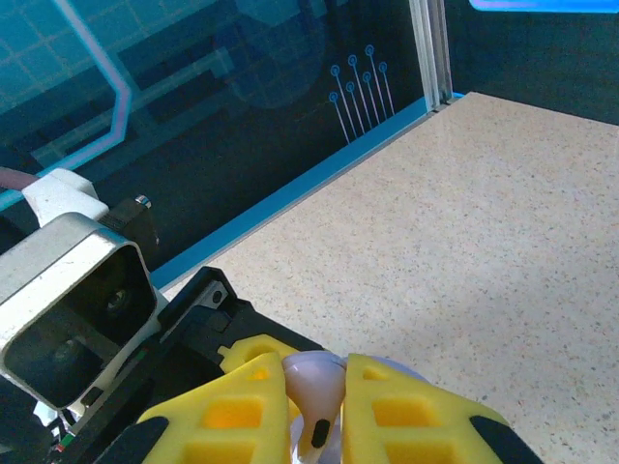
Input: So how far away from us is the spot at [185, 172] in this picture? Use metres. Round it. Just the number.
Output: 0.60
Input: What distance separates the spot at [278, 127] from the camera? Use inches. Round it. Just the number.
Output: 25
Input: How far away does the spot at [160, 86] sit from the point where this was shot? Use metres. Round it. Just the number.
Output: 0.52
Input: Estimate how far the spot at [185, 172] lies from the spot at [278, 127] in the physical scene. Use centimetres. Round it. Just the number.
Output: 17
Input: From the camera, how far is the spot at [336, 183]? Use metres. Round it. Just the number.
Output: 0.63
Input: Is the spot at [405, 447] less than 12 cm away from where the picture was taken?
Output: yep
